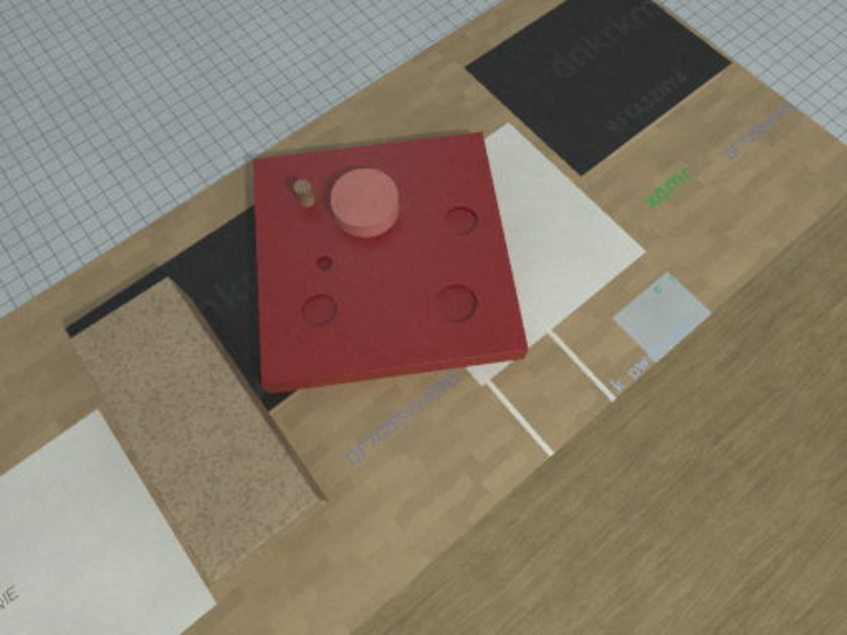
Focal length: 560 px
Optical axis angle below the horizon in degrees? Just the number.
70
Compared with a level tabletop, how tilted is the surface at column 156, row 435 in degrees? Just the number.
0
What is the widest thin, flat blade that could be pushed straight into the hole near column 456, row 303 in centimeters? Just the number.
2.5
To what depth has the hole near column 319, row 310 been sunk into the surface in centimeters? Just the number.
0.4
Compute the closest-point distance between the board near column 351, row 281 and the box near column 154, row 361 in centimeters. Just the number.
0.7
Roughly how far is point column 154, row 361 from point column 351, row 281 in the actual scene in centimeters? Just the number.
11.8
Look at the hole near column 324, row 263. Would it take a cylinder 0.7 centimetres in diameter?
Yes.
